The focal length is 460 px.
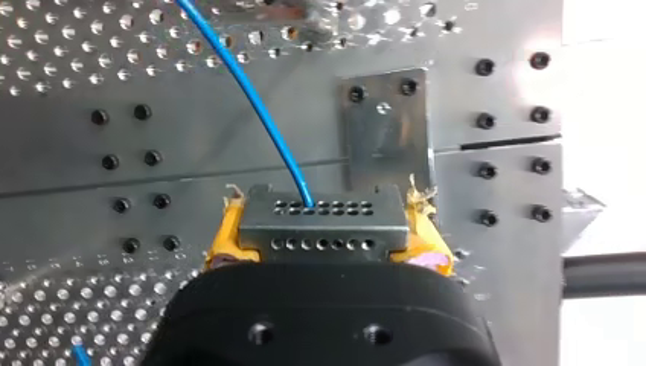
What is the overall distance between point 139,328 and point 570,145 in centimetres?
33.2

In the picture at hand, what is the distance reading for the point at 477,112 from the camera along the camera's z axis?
0.290 m

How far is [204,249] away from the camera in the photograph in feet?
1.064

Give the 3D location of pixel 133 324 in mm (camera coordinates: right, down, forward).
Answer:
(-144, 96, 346)

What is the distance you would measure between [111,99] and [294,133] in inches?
4.98

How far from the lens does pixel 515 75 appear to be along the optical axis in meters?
0.281

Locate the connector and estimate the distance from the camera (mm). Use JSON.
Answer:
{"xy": [320, 232], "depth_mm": 114}

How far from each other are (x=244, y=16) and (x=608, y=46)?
0.740 feet

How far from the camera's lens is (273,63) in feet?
0.991

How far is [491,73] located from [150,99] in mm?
222

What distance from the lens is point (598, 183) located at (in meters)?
0.311

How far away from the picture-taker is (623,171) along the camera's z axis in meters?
0.307

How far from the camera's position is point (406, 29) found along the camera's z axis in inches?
11.09

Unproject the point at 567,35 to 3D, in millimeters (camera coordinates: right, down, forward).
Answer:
(147, -97, 279)

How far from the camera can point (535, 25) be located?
0.894 feet
